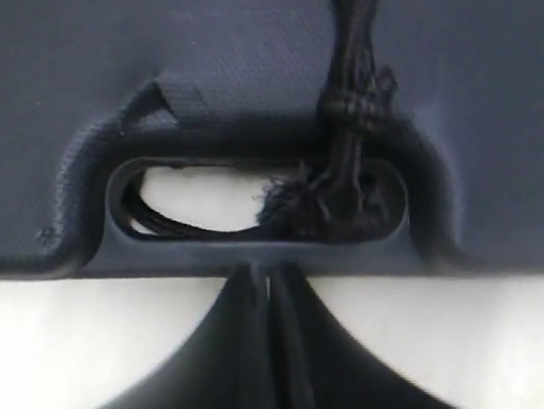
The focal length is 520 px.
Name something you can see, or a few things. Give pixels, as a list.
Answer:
- cord (355, 51)

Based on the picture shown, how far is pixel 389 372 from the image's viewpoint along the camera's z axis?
2.88 inches

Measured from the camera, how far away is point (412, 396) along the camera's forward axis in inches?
2.59

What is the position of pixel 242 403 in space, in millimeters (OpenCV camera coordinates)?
(-4, 24, 64)

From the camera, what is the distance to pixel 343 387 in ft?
0.224

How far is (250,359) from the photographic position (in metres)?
0.077

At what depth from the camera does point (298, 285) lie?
0.103 metres

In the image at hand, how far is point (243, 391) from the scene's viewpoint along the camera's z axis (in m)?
0.067

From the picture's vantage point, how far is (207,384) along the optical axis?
6.9cm

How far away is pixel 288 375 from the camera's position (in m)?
0.074
